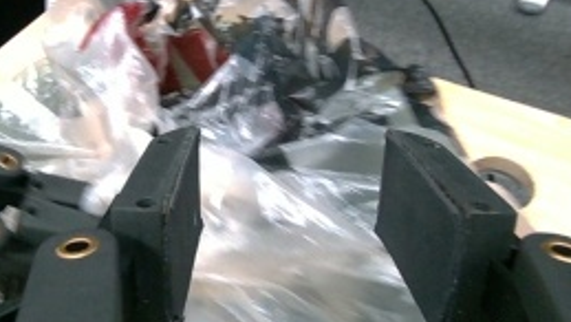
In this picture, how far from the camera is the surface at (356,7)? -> 1.440 m, roughly.
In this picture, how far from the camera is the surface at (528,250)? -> 0.070 m, roughly.
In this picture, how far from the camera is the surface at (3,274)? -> 0.100 m, roughly.
